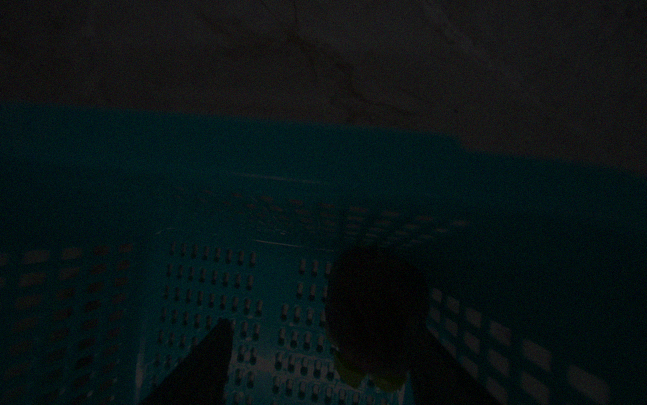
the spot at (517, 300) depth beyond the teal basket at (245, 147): 1 in.
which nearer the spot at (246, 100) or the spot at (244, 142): The spot at (244, 142).
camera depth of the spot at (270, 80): 7 in.
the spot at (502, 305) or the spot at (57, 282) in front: The spot at (502, 305).
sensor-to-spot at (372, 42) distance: 7 in.
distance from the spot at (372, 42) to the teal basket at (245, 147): 6 in.
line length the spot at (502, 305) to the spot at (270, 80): 7 in.
